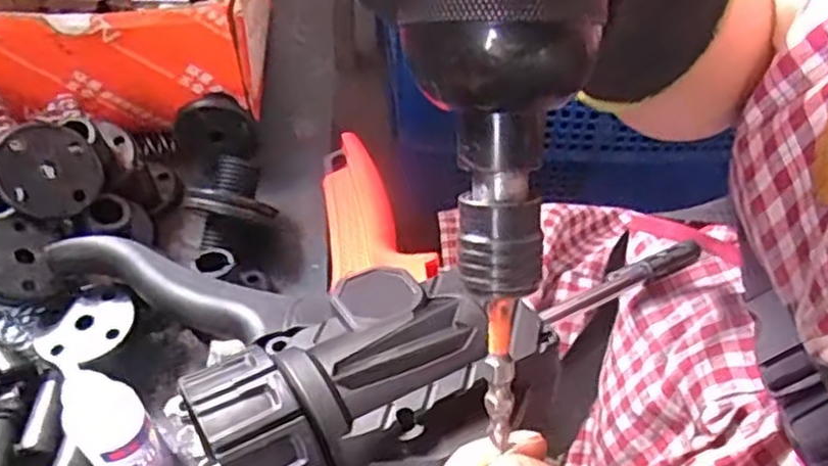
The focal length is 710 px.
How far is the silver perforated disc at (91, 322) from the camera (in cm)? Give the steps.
Opposite edges: (52, 365), (127, 291)
Physical size ~ 4.6 cm
Size in pixels = sqrt((127 - 52)**2 + (365 - 291)**2) = 105 px
Depth = focal length * physical size / size in pixels = 710 * 4.6 / 105 = 31.1 cm
